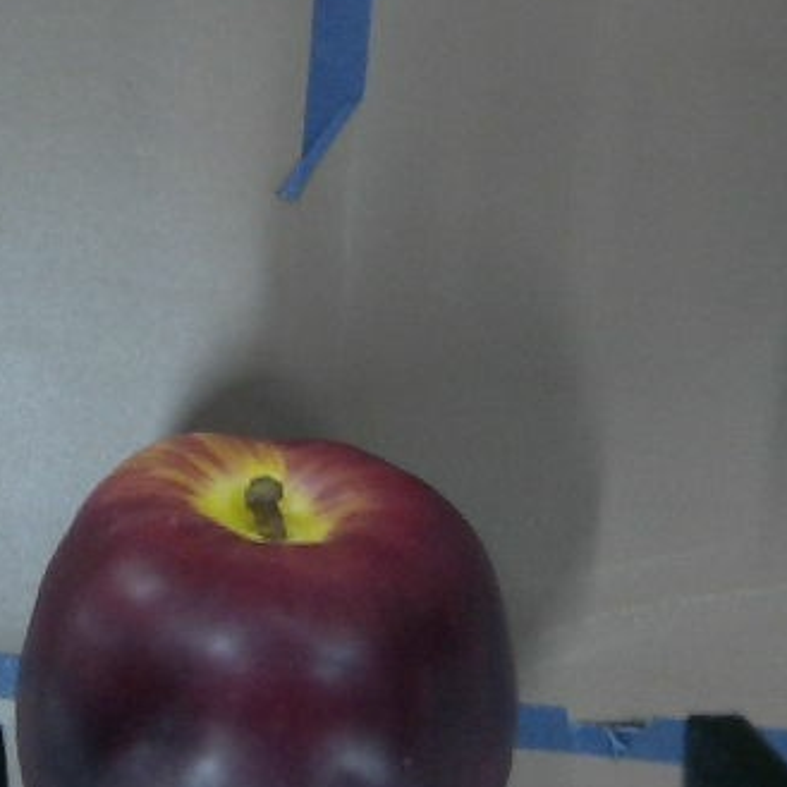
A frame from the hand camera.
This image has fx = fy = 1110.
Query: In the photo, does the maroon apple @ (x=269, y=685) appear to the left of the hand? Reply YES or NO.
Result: YES.
